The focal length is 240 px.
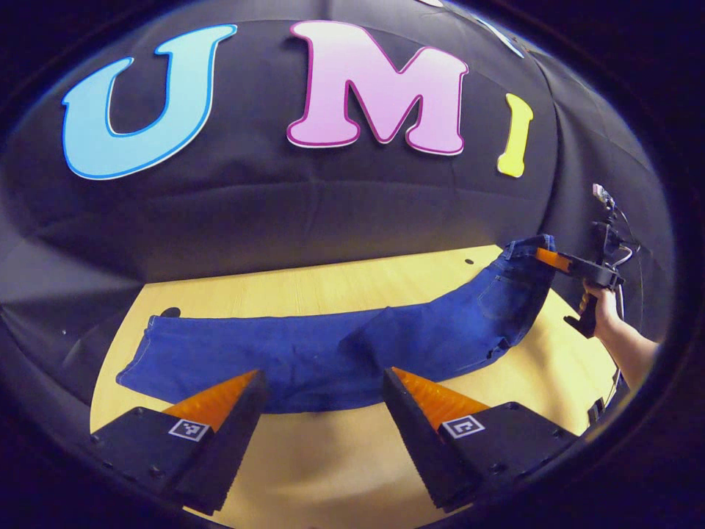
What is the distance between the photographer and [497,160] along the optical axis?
45.1cm

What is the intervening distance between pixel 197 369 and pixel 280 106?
1.638 feet

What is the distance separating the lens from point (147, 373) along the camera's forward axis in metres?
0.26

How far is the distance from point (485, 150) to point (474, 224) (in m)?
0.25

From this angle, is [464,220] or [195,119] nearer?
[195,119]

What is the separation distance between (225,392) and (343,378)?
0.24 metres

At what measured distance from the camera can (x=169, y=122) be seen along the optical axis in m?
0.20

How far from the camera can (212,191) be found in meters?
0.33

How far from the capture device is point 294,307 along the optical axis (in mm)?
467

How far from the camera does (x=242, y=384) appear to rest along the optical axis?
0.12 m

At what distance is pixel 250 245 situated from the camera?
45.7 cm

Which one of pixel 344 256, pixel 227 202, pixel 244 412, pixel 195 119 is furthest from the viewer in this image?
pixel 344 256

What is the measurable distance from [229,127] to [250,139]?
0.141 ft

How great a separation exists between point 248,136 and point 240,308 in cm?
38.0

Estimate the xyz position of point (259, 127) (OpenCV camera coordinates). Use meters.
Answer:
(-0.132, -0.238, 0.279)

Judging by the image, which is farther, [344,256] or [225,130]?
[344,256]

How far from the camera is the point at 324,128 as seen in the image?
31.2 cm

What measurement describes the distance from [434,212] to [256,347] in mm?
502

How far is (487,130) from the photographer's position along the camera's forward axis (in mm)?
381

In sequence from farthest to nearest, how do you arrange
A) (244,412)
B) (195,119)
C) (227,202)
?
(227,202), (195,119), (244,412)

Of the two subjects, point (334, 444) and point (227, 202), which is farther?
point (227, 202)

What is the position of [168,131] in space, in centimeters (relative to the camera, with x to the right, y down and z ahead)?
(-26.5, -23.5, 21.4)

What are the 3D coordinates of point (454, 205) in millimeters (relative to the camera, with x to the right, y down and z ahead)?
(258, -165, 530)
